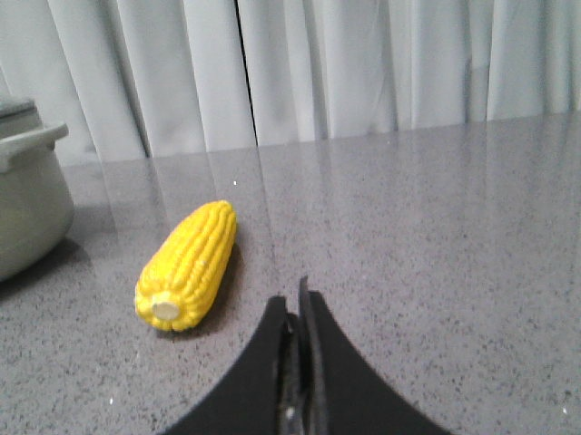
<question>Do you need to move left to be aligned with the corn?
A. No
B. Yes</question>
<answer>B. Yes</answer>
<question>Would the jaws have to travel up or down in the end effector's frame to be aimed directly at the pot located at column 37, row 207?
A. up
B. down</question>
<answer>B. down</answer>
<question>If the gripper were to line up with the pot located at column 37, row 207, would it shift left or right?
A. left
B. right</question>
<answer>A. left</answer>
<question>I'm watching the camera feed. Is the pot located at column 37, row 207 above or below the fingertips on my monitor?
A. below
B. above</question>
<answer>B. above</answer>
